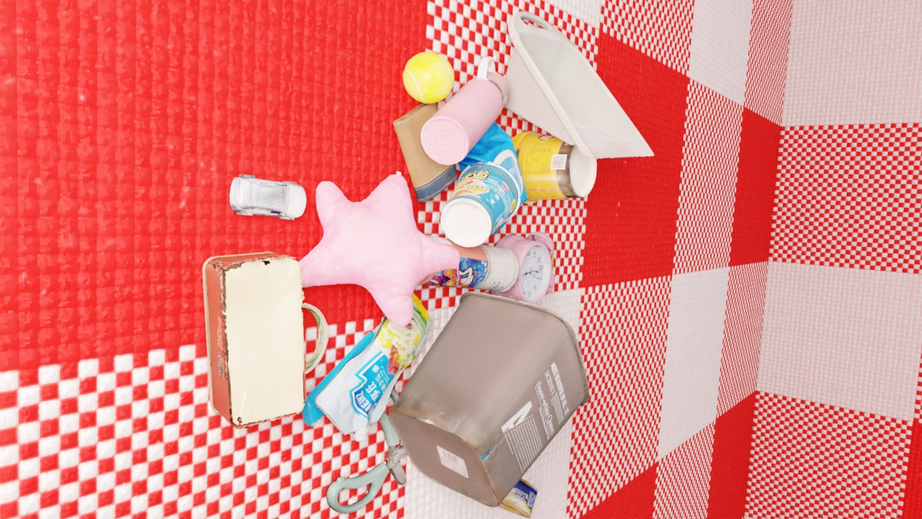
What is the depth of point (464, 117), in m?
0.858
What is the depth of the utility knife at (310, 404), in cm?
82.6
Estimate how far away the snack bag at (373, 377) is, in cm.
83.1
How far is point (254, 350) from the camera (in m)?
0.632
